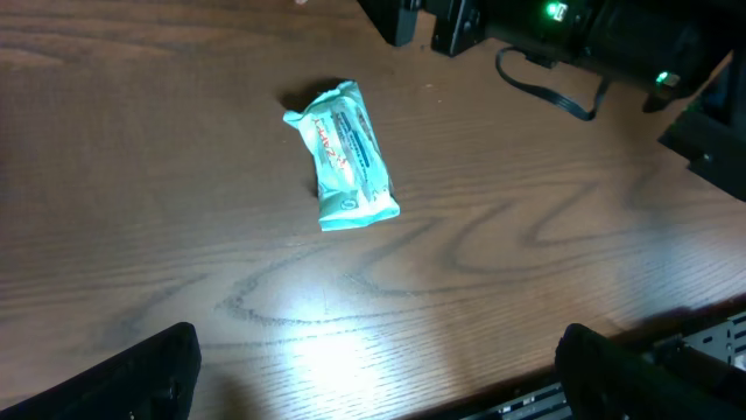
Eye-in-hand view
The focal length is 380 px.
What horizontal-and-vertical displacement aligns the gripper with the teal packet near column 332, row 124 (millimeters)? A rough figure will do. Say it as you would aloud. Left by thirty-four millimetres, up by two millimetres.
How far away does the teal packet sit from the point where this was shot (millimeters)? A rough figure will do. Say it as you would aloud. Three hundred millimetres.
